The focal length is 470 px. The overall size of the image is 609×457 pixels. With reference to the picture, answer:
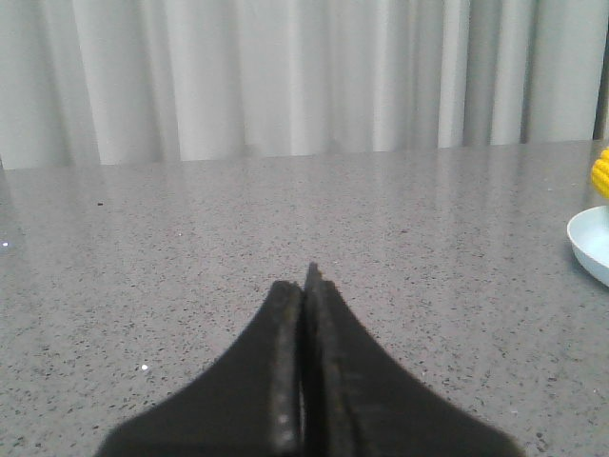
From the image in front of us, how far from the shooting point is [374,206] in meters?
0.500

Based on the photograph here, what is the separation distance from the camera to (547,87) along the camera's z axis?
74.1 cm

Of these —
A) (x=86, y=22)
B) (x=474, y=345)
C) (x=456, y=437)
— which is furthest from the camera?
(x=86, y=22)

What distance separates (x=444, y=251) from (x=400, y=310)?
99 millimetres

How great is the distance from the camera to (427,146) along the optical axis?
0.760 meters

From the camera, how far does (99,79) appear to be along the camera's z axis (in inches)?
27.84

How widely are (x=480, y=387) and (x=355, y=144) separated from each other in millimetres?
564

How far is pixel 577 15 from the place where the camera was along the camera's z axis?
694 millimetres

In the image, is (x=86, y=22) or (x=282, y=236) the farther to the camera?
(x=86, y=22)

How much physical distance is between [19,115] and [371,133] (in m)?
0.550

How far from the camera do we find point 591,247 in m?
0.359

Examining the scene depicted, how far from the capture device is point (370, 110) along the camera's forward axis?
2.421 feet

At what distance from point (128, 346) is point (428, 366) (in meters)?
0.175

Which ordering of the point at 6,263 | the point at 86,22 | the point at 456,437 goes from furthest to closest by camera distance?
1. the point at 86,22
2. the point at 6,263
3. the point at 456,437

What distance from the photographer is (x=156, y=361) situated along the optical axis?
26.7 cm

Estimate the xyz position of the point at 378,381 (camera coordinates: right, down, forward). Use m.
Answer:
(0.011, 0.027, 0.073)

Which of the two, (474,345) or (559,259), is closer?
(474,345)

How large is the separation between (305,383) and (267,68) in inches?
26.53

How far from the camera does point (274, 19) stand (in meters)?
0.692

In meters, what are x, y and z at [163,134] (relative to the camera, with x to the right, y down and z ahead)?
(-0.232, -0.119, 0.764)

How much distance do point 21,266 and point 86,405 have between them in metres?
0.218

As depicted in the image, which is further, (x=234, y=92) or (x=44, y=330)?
(x=234, y=92)

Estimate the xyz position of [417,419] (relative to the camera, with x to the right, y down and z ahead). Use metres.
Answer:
(0.015, 0.029, 0.064)
